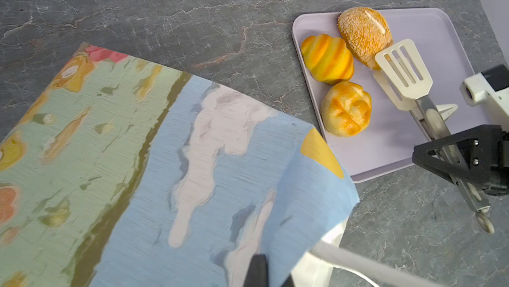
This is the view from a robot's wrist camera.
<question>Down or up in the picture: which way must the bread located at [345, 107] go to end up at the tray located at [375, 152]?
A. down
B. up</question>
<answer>A</answer>
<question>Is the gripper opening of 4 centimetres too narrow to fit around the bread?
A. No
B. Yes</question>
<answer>B</answer>
